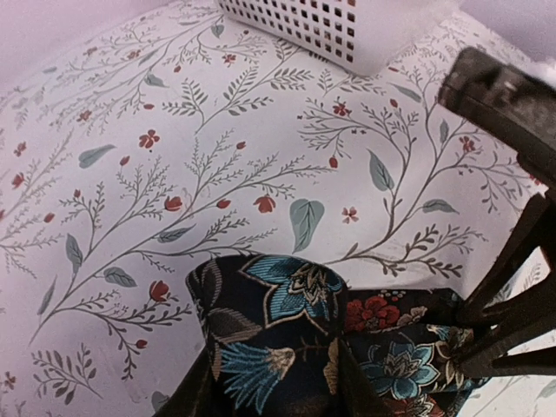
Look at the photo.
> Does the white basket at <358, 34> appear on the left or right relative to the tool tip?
right
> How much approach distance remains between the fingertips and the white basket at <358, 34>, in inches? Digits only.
5.9
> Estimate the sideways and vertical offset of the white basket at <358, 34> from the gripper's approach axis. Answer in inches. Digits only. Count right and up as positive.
(2.2, 4.6)
